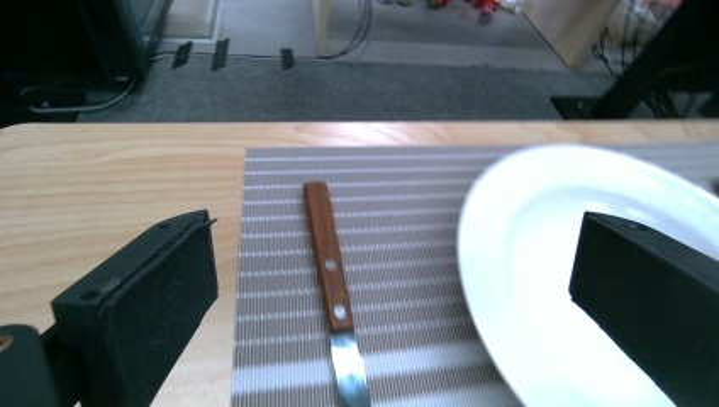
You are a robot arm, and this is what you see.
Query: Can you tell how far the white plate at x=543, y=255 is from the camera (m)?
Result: 0.236 m, roughly.
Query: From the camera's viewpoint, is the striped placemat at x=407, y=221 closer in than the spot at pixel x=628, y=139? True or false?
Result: true
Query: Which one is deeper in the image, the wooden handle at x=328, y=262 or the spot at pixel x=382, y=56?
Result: The spot at pixel x=382, y=56, it's more distant.
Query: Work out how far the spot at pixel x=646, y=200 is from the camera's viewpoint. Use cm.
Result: 24.9 cm or so.
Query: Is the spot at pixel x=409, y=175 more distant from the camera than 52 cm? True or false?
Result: false
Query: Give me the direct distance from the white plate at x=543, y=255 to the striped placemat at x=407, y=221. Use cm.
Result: The distance is about 8.9 cm.
